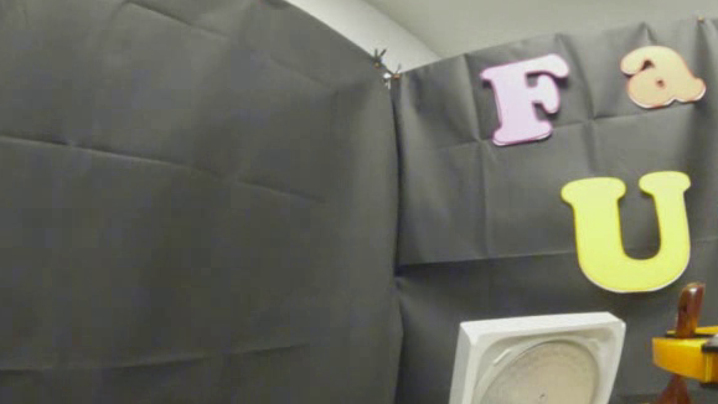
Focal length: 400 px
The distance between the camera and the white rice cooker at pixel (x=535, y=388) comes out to 427 mm.
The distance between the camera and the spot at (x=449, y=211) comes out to 1213 mm.
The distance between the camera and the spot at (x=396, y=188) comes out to 1367 mm.
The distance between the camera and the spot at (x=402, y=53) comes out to 3066 mm.
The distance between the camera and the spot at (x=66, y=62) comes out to 534 mm.
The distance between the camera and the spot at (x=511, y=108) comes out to 1187 mm.
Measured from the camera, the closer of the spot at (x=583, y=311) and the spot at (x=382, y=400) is the spot at (x=583, y=311).
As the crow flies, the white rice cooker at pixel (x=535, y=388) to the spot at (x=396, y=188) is 998 mm.
